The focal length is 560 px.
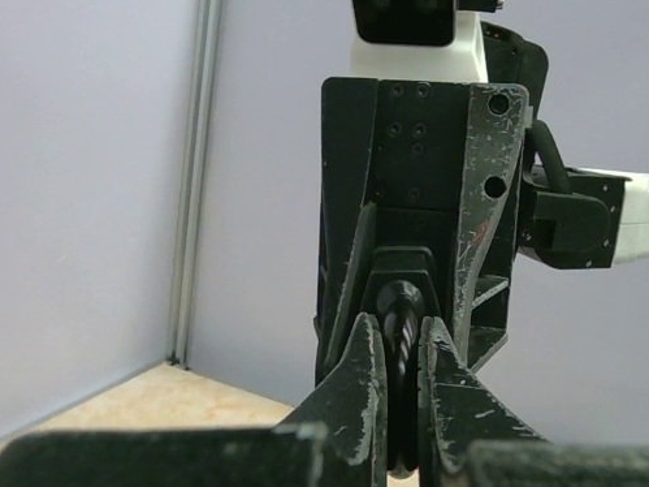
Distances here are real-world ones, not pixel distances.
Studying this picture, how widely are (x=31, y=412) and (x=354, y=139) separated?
77.2 cm

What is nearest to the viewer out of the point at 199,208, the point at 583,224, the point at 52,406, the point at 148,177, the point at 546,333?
the point at 583,224

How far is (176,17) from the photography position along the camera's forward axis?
0.873 meters

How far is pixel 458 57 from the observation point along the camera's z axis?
0.224m

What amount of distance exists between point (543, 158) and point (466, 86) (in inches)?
4.56

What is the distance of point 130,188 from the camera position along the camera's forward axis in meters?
0.880

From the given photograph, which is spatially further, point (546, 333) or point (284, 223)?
point (284, 223)

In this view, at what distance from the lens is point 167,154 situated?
3.054 feet

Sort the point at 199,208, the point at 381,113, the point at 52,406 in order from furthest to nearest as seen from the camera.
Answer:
the point at 199,208 → the point at 52,406 → the point at 381,113

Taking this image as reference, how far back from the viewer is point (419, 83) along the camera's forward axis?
0.710 feet

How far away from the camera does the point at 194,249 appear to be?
101.1 cm

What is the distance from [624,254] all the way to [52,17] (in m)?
0.678

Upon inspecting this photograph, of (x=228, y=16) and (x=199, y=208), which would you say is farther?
(x=199, y=208)

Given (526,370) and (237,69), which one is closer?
(526,370)

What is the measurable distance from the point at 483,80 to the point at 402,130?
1.74 inches

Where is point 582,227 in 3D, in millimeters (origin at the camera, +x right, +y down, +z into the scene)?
(145, -9, 299)

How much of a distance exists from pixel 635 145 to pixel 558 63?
0.490ft

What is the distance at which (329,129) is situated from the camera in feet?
0.690

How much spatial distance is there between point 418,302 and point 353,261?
0.137ft

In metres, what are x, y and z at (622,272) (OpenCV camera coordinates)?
(0.407, 0.040, 0.717)

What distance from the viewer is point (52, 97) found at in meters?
0.729

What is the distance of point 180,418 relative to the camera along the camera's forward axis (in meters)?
0.813

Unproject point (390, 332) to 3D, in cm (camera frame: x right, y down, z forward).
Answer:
(1.6, 2.1, 13.0)
